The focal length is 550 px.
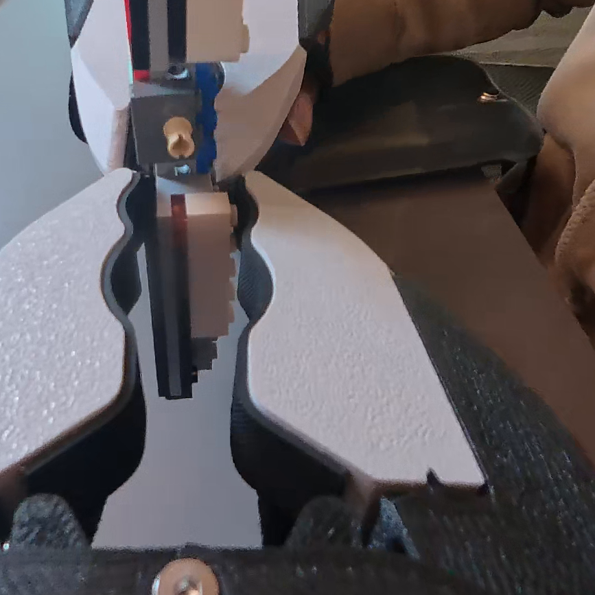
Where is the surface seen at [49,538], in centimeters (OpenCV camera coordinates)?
(-2.6, 2.4, 5.7)

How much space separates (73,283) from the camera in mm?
87

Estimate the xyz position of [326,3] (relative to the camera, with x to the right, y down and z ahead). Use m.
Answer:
(0.008, -0.094, 0.169)

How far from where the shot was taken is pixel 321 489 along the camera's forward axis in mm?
72

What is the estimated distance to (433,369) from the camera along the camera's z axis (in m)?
0.09

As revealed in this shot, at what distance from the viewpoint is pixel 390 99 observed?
1.083ft

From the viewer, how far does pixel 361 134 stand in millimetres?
308

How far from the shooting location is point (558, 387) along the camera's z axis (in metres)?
0.24

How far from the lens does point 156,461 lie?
0.20m

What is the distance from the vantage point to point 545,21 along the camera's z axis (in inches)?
16.74

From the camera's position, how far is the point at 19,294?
0.08 m

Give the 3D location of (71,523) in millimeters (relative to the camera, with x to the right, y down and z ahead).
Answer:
(-24, 23, 58)
